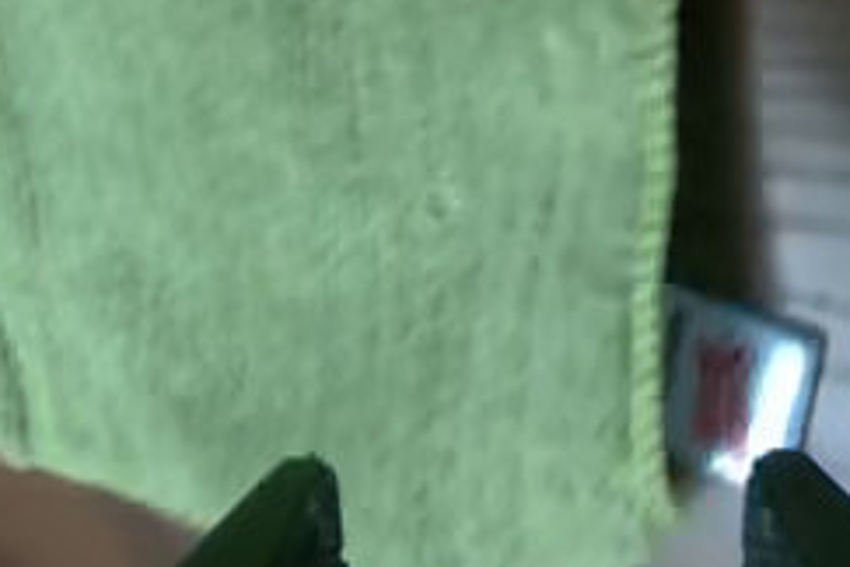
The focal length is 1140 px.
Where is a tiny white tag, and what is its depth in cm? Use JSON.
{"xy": [739, 372], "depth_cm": 14.0}
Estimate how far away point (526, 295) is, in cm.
14.8
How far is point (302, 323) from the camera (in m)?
0.177
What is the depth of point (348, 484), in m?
0.174
